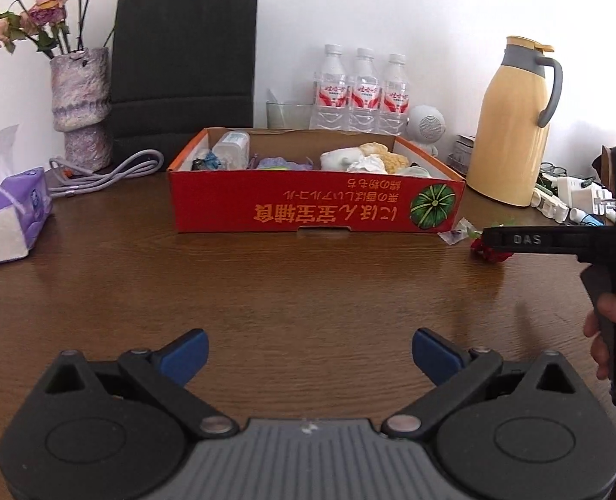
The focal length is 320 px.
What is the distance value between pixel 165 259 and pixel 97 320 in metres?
0.094

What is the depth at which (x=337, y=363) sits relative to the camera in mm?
201

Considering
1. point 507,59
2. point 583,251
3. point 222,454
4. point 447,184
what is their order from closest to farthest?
1. point 222,454
2. point 583,251
3. point 447,184
4. point 507,59

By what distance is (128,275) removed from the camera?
260mm

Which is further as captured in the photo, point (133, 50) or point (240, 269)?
point (133, 50)

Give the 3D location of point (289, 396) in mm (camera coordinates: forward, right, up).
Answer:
(177, -11, -87)

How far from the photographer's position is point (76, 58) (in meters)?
0.367

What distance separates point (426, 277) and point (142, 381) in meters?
0.268

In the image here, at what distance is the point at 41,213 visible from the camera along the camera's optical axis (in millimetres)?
307

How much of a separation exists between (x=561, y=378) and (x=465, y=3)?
73.2 centimetres

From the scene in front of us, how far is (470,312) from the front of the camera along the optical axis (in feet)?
0.820

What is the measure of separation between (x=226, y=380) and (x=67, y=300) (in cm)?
16.9

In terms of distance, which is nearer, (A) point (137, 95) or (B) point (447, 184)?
(B) point (447, 184)

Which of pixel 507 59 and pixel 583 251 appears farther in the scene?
pixel 507 59

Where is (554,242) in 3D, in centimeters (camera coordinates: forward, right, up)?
(22.7, 22.3, 0.7)

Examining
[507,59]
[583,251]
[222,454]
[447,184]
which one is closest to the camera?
[222,454]

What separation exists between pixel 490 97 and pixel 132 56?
2.034 ft

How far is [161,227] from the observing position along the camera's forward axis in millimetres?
337

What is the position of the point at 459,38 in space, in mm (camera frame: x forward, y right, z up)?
(512, 319, 448)

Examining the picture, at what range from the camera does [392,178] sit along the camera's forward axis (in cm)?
32.1

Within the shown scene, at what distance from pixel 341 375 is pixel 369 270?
12.4 centimetres

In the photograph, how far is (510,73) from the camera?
1.349ft

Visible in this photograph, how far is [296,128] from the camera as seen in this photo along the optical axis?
1.802ft
